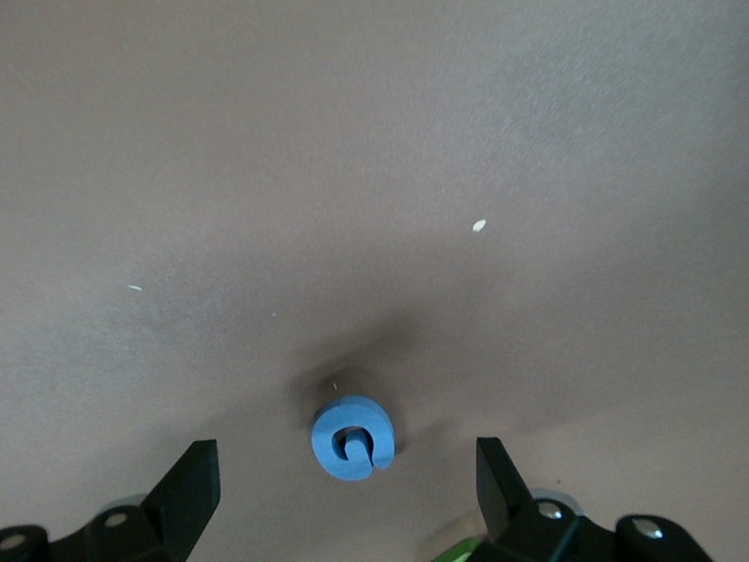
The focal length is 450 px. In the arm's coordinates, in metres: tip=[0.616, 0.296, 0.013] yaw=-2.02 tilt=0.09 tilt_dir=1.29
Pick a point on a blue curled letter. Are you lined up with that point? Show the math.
Blue curled letter: pixel (357, 415)
Where the gripper would land: (351, 435)
Gap right in the picture ≈ 0.003 m
Gap up in the picture ≈ 0.008 m
Picture right, in the arm's axes = (cos(yaw), sin(yaw)) = (cos(-2.02), sin(-2.02)) = (-0.434, -0.901)
Picture up, in the arm's axes = (-sin(yaw), cos(yaw)) = (0.901, -0.434)
Move = gap right × picture right + gap up × picture up = 0.003 × (-0.434, -0.901) + 0.008 × (0.901, -0.434) = (0.006, -0.006) m
New position = tip + move = (0.616, 0.296) + (0.006, -0.006) = (0.622, 0.290) m
Distance to move = √(0.006² + (-0.006)²) = 0.008 m
Lined up (within 0.02 m)? 0.008 < 0.02, so yes
